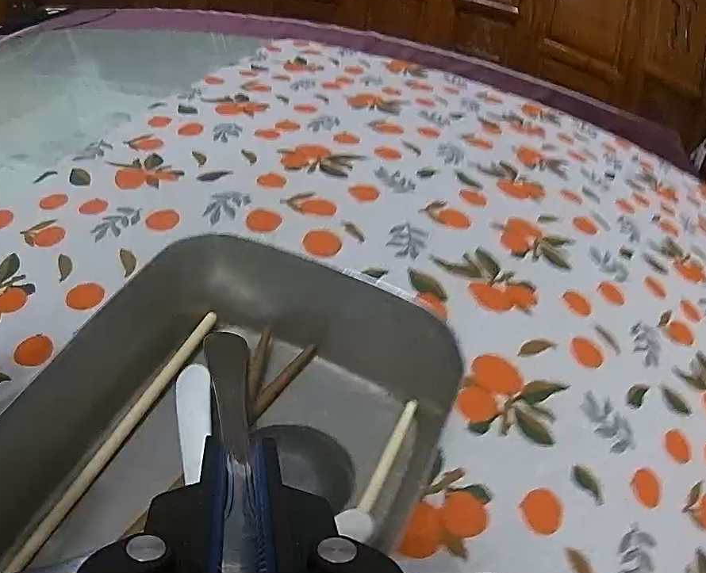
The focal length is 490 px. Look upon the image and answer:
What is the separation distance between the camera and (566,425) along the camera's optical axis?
8.46 inches

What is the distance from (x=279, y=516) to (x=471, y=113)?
1.537 ft

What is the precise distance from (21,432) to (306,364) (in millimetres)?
123

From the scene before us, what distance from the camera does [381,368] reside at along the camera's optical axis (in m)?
0.203

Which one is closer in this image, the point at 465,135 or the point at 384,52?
the point at 465,135

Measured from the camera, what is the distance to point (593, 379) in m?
0.239

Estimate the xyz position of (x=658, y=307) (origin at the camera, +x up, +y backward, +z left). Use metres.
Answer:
(-0.009, -0.296, -0.218)

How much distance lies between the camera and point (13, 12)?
4.043 feet

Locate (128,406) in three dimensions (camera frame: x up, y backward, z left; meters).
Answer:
(-0.050, -0.185, 0.093)

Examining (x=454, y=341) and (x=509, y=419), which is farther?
(x=509, y=419)

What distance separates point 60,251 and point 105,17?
1347 mm

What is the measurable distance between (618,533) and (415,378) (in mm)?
122

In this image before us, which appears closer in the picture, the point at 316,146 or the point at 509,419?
the point at 509,419

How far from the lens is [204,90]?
17.46 inches

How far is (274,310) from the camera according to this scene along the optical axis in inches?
8.21

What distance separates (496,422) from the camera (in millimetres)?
211

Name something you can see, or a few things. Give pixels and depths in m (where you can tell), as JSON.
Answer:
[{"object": "orange-print tablecloth", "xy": [559, 242], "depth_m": 0.325}, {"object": "white spoon handle", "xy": [190, 418]}, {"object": "metal fork", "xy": [231, 376], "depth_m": 0.137}, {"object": "steel tray", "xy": [242, 263], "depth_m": 0.198}]

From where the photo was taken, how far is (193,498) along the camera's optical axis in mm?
87
